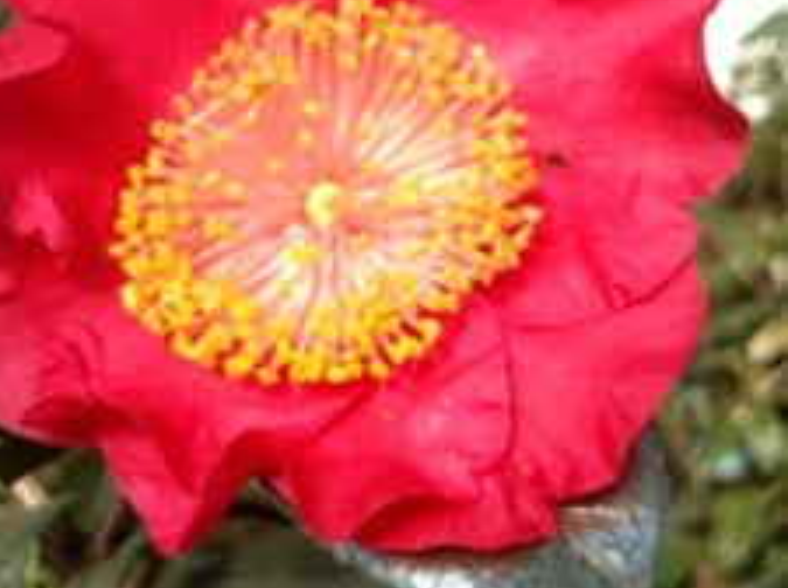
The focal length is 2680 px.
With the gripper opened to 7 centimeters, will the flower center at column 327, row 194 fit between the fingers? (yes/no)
Yes.

